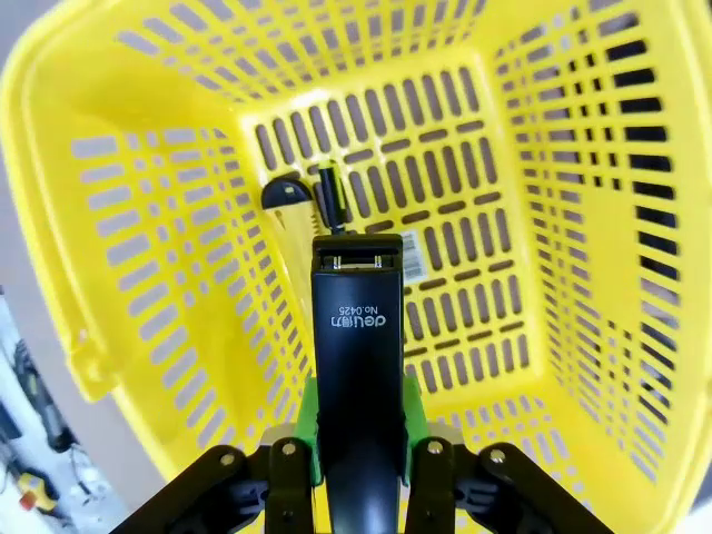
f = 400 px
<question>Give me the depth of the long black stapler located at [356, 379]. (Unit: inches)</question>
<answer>The camera is 4.5 inches from the long black stapler located at [356, 379].</answer>
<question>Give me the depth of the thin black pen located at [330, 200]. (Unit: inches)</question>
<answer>The camera is 11.0 inches from the thin black pen located at [330, 200].</answer>
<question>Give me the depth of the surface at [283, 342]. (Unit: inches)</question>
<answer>The camera is 11.0 inches from the surface at [283, 342].</answer>
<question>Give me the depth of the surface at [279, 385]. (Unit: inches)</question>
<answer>The camera is 10.2 inches from the surface at [279, 385].</answer>
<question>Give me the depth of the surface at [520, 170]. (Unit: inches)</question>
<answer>The camera is 10.4 inches from the surface at [520, 170].</answer>
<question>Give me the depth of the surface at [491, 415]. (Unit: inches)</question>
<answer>The camera is 12.1 inches from the surface at [491, 415].</answer>
